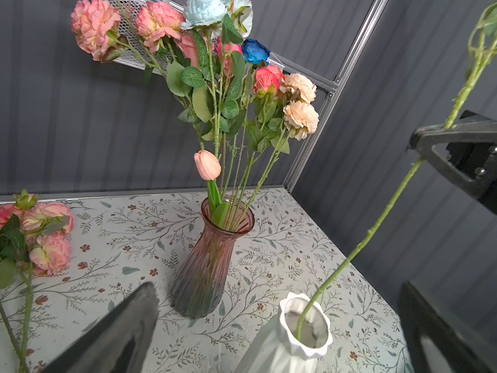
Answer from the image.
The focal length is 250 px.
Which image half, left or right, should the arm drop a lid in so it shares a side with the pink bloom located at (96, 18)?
left
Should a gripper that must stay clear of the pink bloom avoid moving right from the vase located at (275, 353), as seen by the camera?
no
